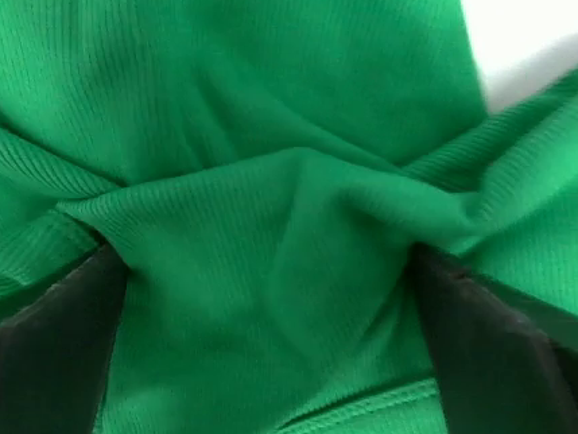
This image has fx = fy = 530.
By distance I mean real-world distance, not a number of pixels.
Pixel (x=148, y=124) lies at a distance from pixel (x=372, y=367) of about 3.4 in.
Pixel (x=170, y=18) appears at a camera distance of 4.7 in.
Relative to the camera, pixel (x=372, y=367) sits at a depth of 5.6 in.
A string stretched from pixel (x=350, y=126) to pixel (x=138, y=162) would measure 2.2 in.
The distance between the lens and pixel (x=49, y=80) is 4.6 in.
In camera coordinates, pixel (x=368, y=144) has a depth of 5.5 in.
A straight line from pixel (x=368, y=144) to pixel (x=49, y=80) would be 3.2 in long.
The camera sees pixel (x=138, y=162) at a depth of 5.0 in.
